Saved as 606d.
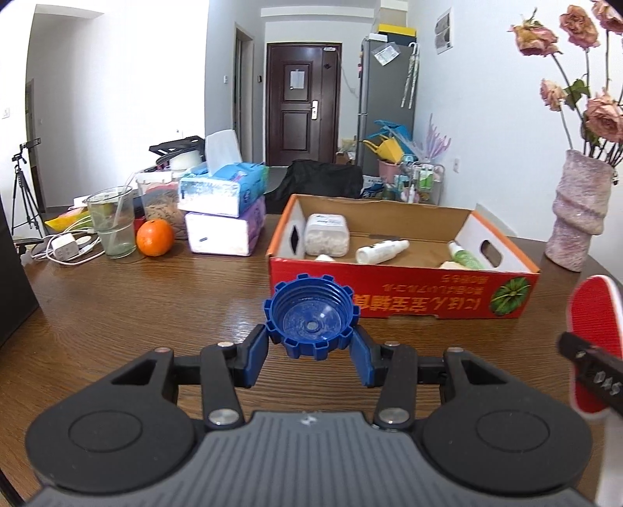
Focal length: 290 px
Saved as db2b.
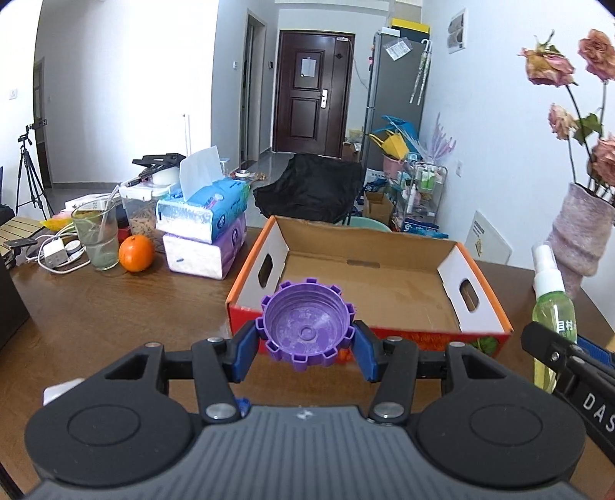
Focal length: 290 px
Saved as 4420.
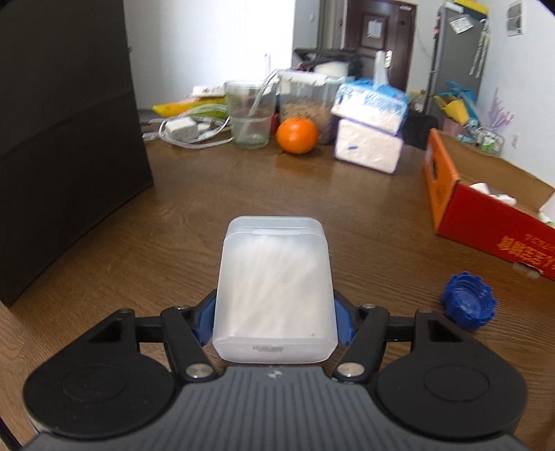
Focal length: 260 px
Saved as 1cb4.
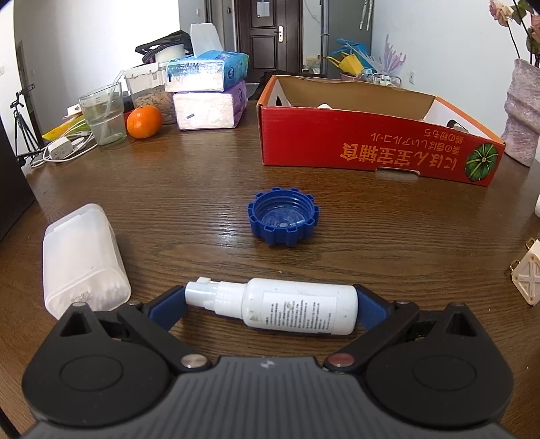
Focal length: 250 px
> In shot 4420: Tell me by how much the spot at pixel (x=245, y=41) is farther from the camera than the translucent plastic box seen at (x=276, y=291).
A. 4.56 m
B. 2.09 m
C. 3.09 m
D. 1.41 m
B
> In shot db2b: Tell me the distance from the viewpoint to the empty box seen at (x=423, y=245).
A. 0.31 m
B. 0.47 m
B
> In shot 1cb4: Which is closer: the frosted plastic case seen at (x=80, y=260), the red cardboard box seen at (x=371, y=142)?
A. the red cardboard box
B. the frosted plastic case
B
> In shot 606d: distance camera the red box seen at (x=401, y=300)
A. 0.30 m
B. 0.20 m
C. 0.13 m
A
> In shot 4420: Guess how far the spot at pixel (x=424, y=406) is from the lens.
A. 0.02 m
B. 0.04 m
B
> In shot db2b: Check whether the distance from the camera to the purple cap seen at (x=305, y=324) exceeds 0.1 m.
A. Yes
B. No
A
